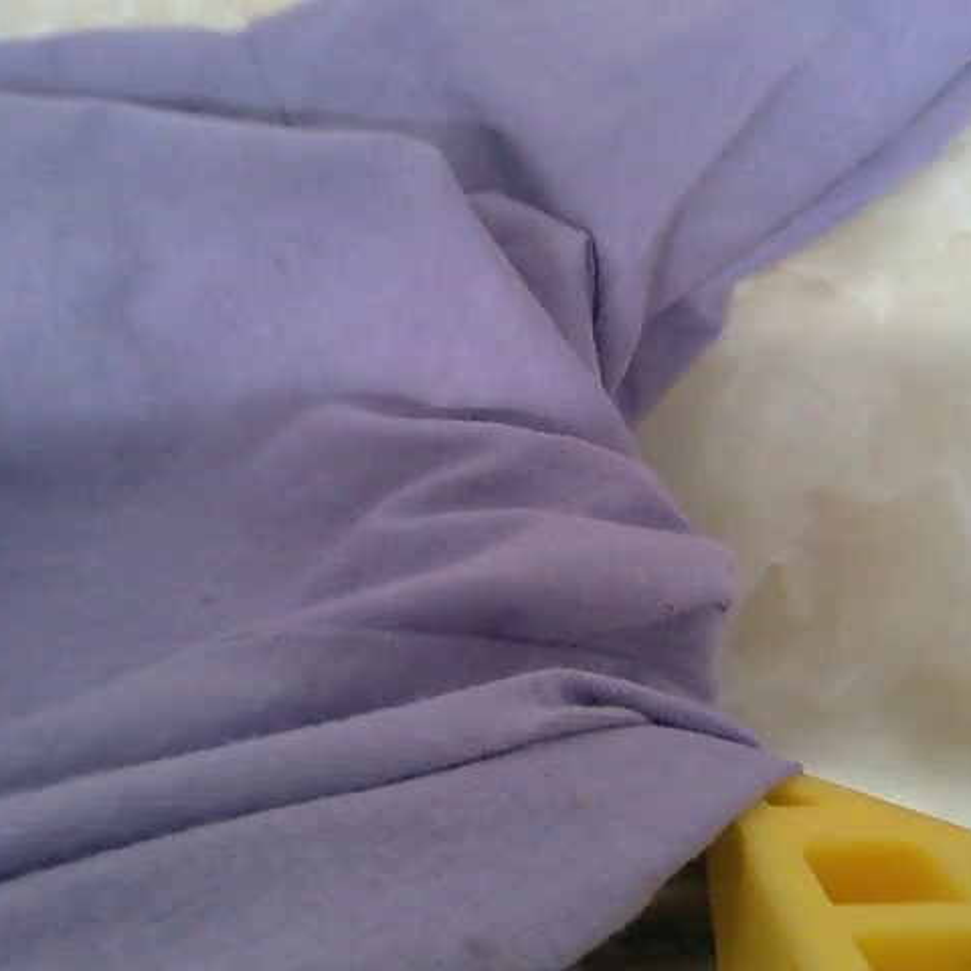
Query: Give the fingertip-relative position of the t-shirt at (312,508), gripper frame. Report lengths in m.
Result: left 0.045 m, up 0.015 m, forward 0.045 m
